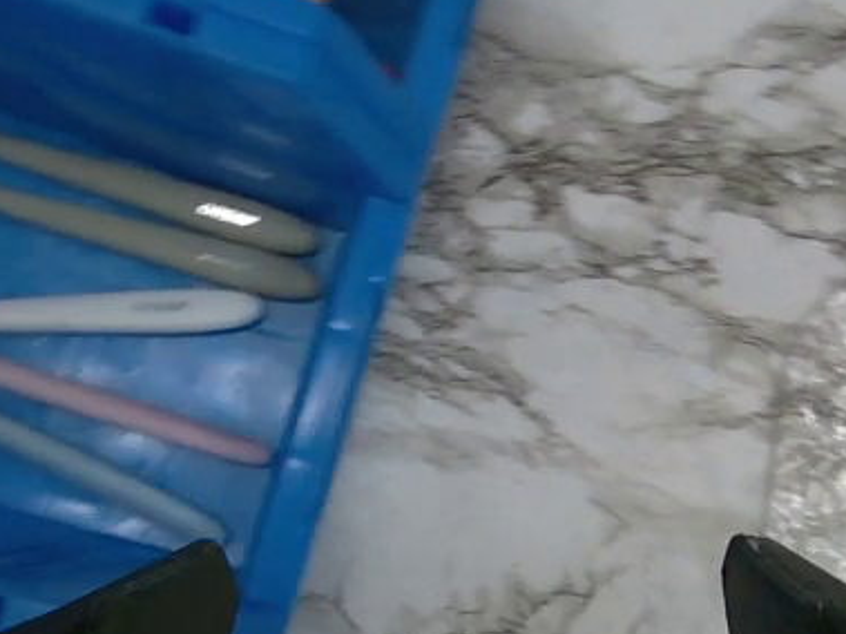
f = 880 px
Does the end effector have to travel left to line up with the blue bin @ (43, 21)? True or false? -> true
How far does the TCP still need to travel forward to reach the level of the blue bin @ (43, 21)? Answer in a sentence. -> Counting only the direction the gripper points, the blue bin @ (43, 21) is ahead of the jaw tips by 0.13 metres.
